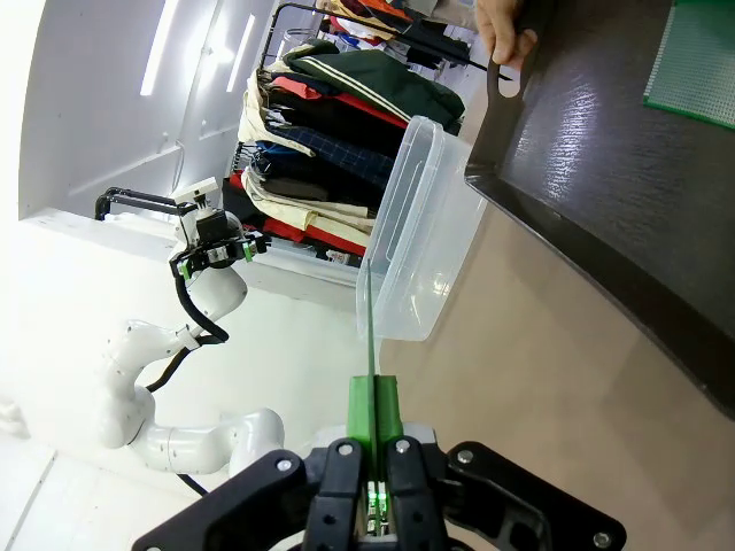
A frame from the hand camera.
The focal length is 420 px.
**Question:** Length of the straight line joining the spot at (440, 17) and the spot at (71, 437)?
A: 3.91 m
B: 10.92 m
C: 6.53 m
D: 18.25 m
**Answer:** A

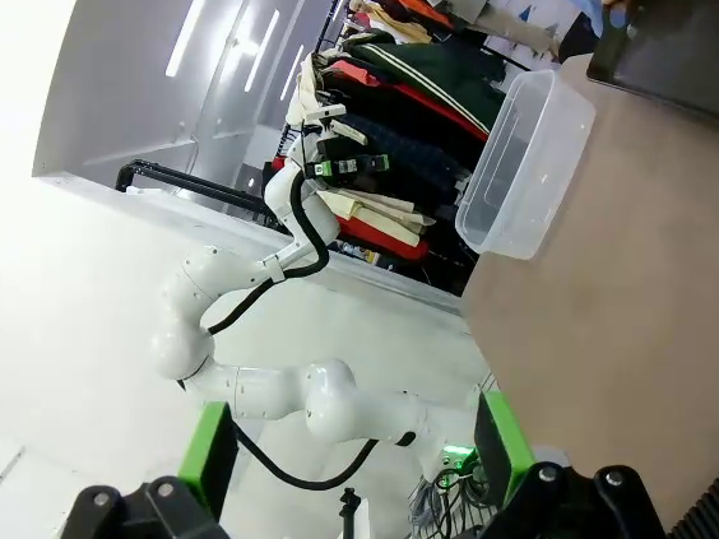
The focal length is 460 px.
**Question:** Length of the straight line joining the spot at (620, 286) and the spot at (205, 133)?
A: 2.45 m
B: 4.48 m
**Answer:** B

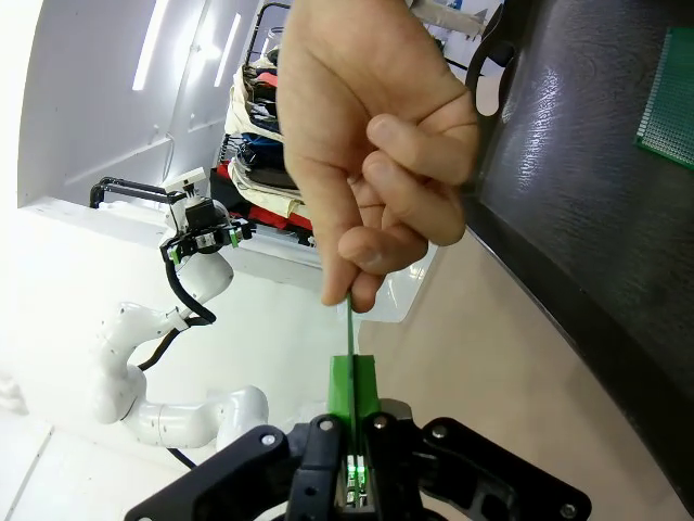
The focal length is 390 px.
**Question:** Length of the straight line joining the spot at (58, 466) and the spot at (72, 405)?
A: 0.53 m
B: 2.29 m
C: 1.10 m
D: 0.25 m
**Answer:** A

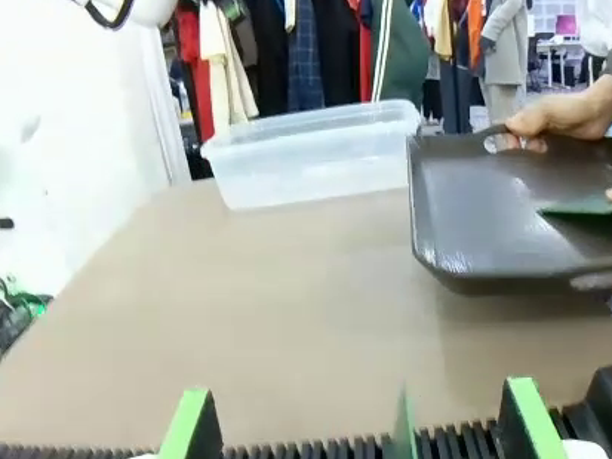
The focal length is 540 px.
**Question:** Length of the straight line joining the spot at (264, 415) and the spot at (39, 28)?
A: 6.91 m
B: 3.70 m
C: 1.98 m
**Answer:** C

